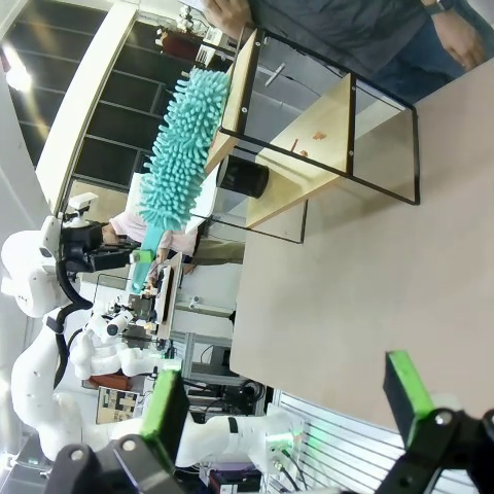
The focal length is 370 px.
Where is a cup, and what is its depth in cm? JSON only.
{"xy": [245, 177], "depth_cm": 81.2}
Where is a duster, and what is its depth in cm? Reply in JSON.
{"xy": [178, 169], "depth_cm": 58.6}
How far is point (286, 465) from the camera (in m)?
0.973
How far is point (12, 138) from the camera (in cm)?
260.6
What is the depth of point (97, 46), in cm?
502.2
